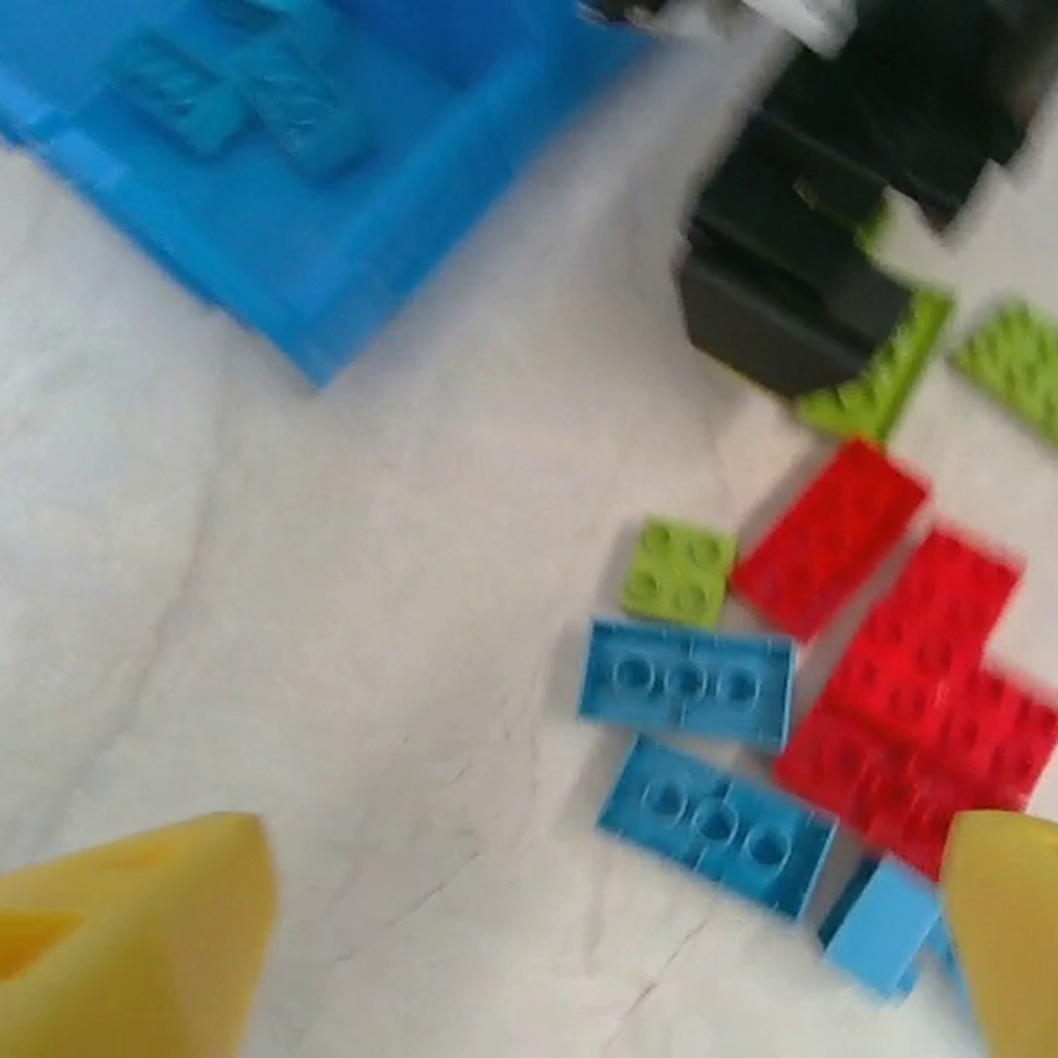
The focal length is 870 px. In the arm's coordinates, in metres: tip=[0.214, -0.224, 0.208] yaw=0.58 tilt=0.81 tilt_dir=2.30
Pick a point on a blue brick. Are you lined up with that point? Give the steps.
Blue brick: pixel (743, 836)
Where the gripper would land if it went straight down: (696, 848)
Error right in the image: about 0.013 m
Error up in the image: about 0.003 m
Image right, in the arm's axes = (cos(yaw), sin(yaw)) = (cos(0.58), sin(0.58)) = (0.836, 0.548)
Image up, in the arm's axes = (-sin(yaw), cos(yaw)) = (-0.548, 0.836)
Move = error right * image right + error up * image up = 0.013 * (0.836, 0.548) + 0.003 * (-0.548, 0.836) = (0.009, 0.010) m
Target = tip + move = (0.214, -0.224) + (0.009, 0.010) = (0.223, -0.214) m
Length of the move = sqrt(0.009^2 + 0.010^2) = 0.013 m
Lined up (within 0.02 m)? 0.013 < 0.02, so yes
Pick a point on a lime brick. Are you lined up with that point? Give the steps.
Lime brick: pixel (682, 567)
Where the gripper would land if it went straight down: (696, 848)
Error right in the image: about -0.002 m
Error up in the image: about 0.085 m
Image right, in the arm's axes = (cos(yaw), sin(yaw)) = (cos(0.58), sin(0.58)) = (0.836, 0.548)
Image up, in the arm's axes = (-sin(yaw), cos(yaw)) = (-0.548, 0.836)
Move = error right * image right + error up * image up = -0.002 * (0.836, 0.548) + 0.085 * (-0.548, 0.836) = (-0.048, 0.070) m
Target = tip + move = (0.214, -0.224) + (-0.048, 0.070) = (0.166, -0.154) m
Length of the move = sqrt((-0.048)^2 + 0.070^2) = 0.085 m
Lined up (within 0.02 m)? 0.085 >= 0.02, so no
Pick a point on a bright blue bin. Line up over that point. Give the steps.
Bright blue bin: pixel (461, 109)
Where the gripper would land if it went straight down: (696, 848)
Error right in the image: about -0.070 m
Error up in the image: about 0.243 m
Image right, in the arm's axes = (cos(yaw), sin(yaw)) = (cos(0.58), sin(0.58)) = (0.836, 0.548)
Image up, in the arm's axes = (-sin(yaw), cos(yaw)) = (-0.548, 0.836)
Move = error right * image right + error up * image up = -0.070 * (0.836, 0.548) + 0.243 * (-0.548, 0.836) = (-0.192, 0.165) m
Target = tip + move = (0.214, -0.224) + (-0.192, 0.165) = (0.022, -0.059) m
Length of the move = sqrt((-0.192)^2 + 0.165^2) = 0.253 m
Already lined up (within 0.02 m)? 0.253 >= 0.02, so no
